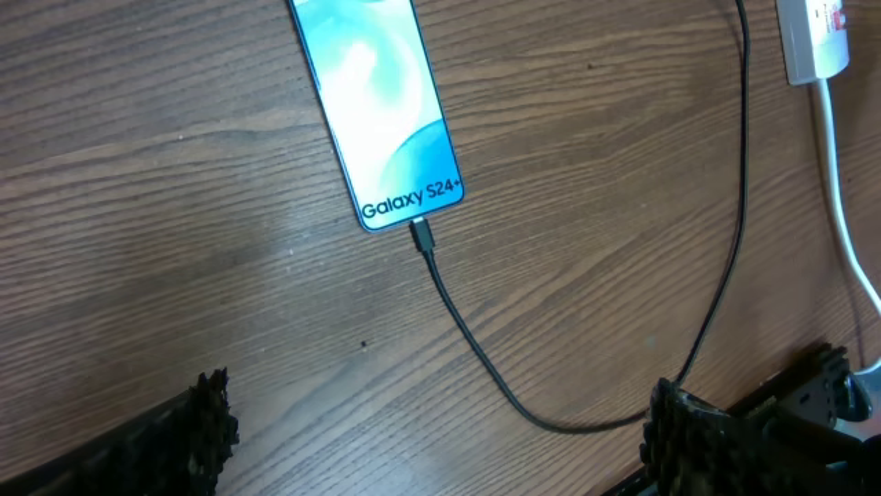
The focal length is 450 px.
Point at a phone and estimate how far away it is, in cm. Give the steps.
Pixel: (359, 33)
Endpoints: (327, 117), (434, 84)
Size in pixels = √((434 − 327)² + (117 − 84)²) = 112 px
Actual size ≈ 7.4 cm
Depth = focal length × actual size ÷ size in pixels = 450 × 7.4 ÷ 112 = 29.7 cm
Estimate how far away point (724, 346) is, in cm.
43.1
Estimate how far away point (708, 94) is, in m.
0.399
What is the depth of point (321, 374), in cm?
28.8
